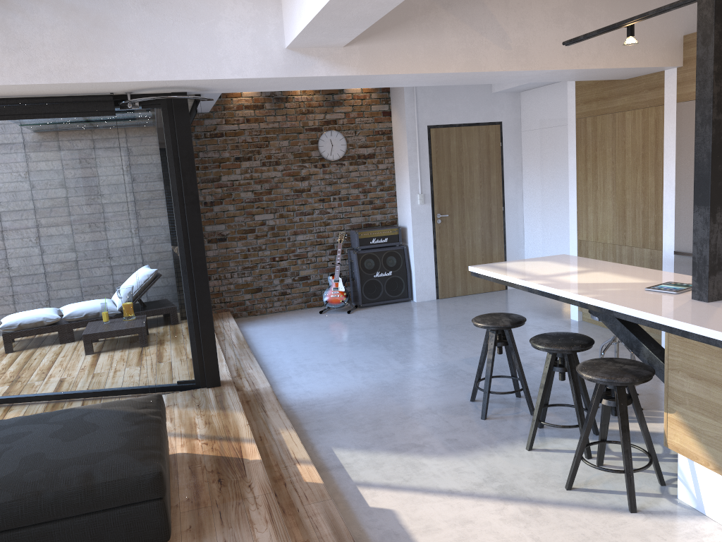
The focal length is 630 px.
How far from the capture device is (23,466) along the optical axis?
2.53 meters

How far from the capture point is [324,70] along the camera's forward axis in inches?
154

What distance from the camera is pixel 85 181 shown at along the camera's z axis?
427 centimetres

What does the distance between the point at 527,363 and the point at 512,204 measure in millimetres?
3340

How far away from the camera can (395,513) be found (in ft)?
10.0

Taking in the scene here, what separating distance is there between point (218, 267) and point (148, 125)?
3347mm

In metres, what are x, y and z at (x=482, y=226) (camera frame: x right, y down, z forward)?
(1.53, -0.69, 7.88)

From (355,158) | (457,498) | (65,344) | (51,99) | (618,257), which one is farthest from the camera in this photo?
(355,158)

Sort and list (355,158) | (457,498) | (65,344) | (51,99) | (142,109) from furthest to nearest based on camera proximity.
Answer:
1. (355,158)
2. (65,344)
3. (142,109)
4. (51,99)
5. (457,498)

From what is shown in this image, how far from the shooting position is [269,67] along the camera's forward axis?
3806 mm

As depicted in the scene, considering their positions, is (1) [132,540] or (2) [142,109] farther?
(2) [142,109]

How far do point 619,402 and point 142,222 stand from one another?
3207 mm

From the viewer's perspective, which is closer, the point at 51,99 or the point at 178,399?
the point at 51,99

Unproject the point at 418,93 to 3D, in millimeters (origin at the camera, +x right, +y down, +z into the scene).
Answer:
(679, -2208, 7385)

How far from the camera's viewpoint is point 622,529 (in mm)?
2785

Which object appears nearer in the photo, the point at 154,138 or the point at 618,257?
the point at 154,138

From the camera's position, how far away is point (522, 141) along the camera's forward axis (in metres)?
7.86

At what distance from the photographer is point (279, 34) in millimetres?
3796

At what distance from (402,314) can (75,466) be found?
16.3 feet

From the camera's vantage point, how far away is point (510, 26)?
424cm

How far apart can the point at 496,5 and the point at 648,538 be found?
3.32 metres

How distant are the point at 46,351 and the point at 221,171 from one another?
338cm

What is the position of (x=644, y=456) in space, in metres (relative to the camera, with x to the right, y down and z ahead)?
(1.56, 0.97, 3.44)
